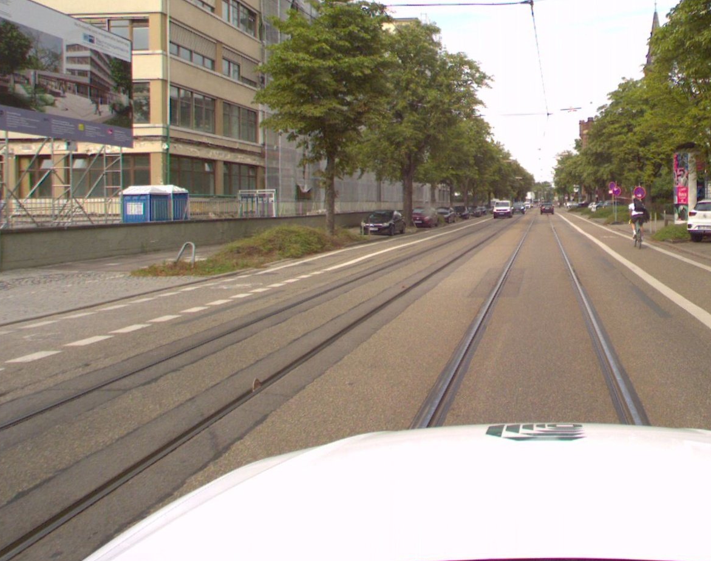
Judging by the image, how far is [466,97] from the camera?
111 ft

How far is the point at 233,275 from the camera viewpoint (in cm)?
1645

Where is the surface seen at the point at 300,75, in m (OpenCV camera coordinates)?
(-1.83, -7.29, 21.92)

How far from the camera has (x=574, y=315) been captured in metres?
7.40

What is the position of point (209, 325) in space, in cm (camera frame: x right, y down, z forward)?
(-177, 54, 875)

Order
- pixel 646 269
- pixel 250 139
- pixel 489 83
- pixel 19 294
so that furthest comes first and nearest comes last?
pixel 250 139 → pixel 489 83 → pixel 19 294 → pixel 646 269

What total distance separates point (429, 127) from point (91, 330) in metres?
29.0

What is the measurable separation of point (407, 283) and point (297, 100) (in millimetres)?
13869

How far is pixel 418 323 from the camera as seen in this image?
7.61 m

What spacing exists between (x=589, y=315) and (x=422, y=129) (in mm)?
28634

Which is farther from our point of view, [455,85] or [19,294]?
[455,85]

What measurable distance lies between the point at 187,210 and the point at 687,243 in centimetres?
1825

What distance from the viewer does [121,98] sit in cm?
2112

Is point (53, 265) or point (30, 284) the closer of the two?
point (30, 284)

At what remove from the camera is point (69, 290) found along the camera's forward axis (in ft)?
45.4

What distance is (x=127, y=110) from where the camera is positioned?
69.9 feet

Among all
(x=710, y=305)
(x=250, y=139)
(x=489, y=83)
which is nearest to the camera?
(x=710, y=305)

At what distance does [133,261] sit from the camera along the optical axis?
19.2 m

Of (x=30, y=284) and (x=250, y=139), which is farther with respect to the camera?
(x=250, y=139)

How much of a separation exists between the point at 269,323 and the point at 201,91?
1411 inches

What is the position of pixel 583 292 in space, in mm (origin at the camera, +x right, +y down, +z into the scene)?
(3757, 251, 9325)

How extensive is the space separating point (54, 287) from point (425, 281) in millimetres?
7626

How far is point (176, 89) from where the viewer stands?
1535 inches
